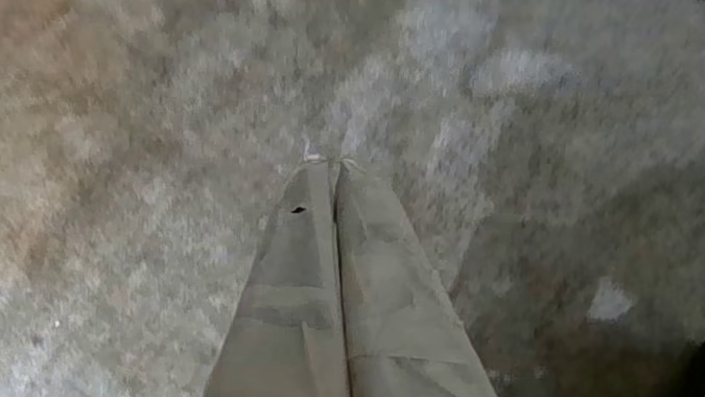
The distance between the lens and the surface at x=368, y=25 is 20.0 inches.
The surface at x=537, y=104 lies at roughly 20.7 inches from the camera.
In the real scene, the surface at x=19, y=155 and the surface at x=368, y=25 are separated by 11.2 inches, point to point.
